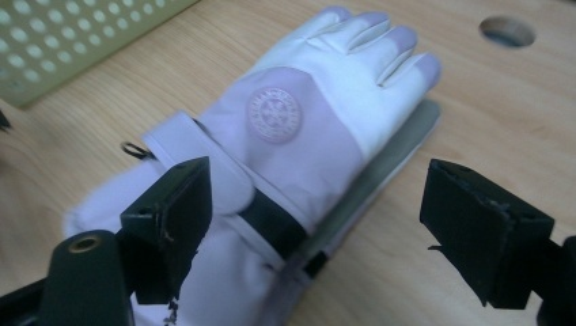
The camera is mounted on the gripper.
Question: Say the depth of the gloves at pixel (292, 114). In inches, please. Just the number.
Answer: 6.2

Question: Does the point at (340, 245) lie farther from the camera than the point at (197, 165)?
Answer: Yes.

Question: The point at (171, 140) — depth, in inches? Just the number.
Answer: 5.8

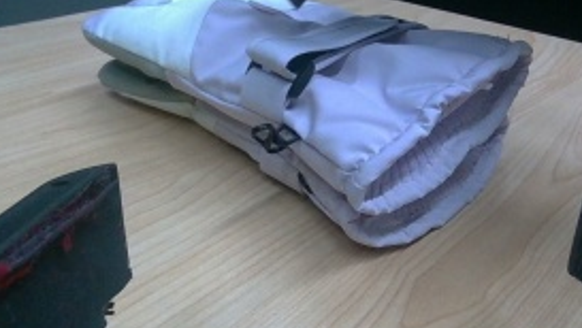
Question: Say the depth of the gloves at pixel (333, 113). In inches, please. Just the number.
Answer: 6.7

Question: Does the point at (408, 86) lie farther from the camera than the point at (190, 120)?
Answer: No.

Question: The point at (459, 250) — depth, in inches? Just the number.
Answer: 7.4

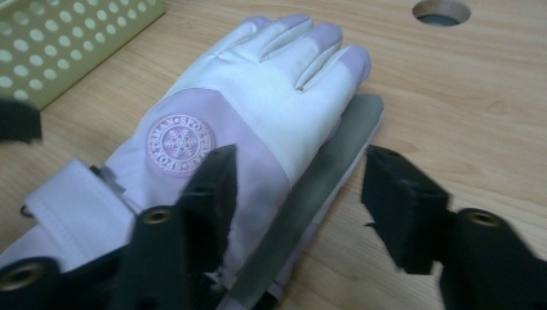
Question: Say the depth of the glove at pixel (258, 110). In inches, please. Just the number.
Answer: 5.3

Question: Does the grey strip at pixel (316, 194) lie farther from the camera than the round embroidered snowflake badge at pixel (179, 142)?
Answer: Yes.

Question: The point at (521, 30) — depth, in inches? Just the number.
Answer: 9.3

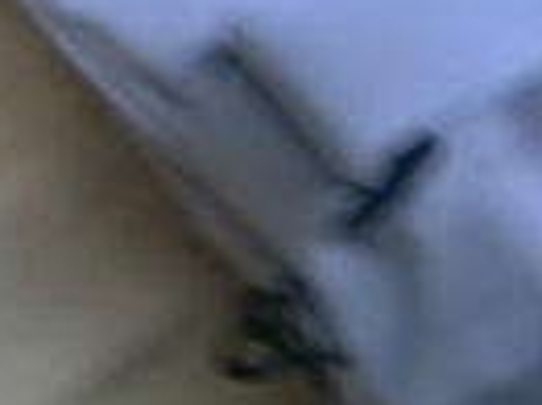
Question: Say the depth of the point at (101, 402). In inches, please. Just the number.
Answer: 6.1

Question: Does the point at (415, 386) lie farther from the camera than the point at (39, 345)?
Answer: No.

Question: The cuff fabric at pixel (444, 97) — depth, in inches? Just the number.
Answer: 4.3

